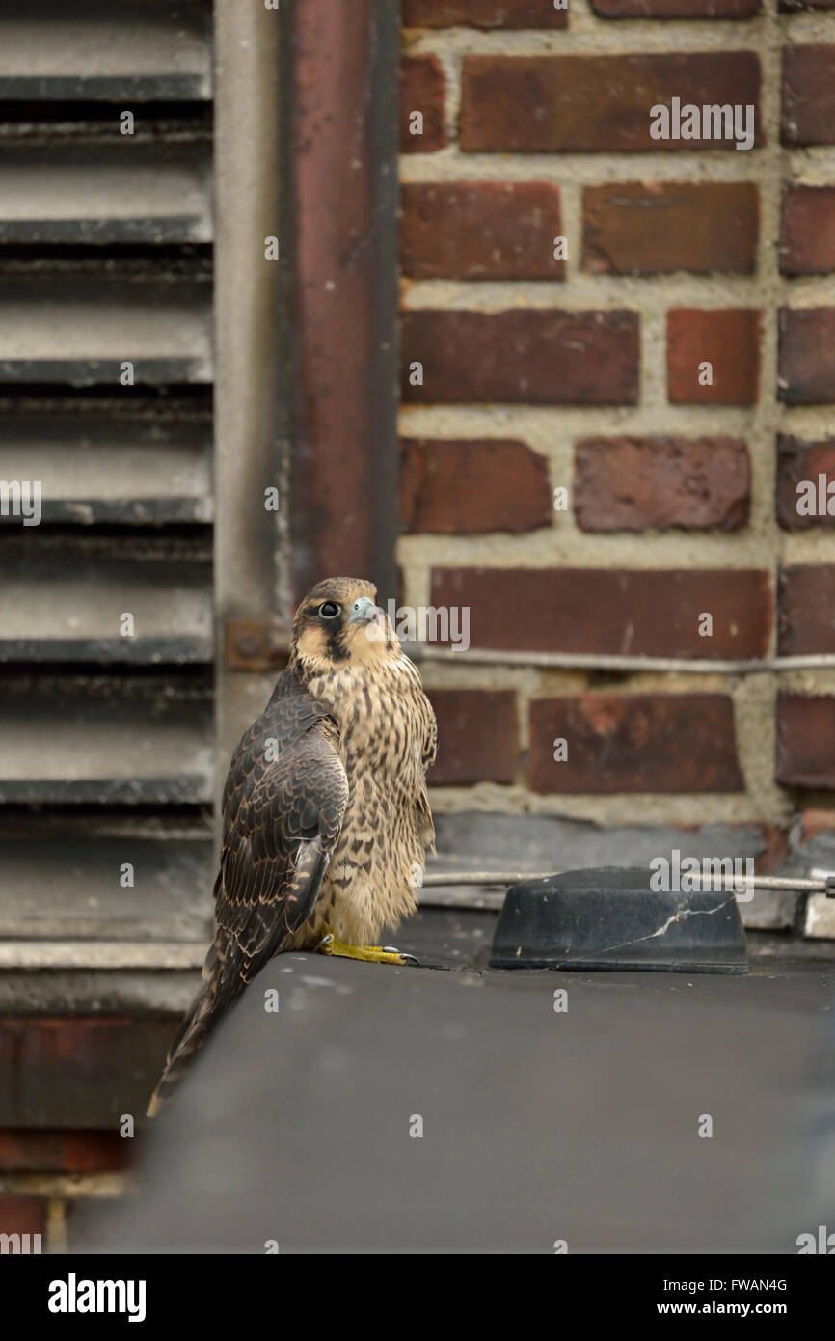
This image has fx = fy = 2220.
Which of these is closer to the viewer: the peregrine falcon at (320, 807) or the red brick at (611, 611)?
the peregrine falcon
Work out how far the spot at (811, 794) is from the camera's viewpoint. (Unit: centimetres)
141.4 centimetres
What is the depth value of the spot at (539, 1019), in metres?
0.929 metres
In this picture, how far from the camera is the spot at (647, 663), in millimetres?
1428 millimetres
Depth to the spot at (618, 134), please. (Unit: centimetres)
142.1 centimetres
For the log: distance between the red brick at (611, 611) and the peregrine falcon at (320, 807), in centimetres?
31.3 centimetres
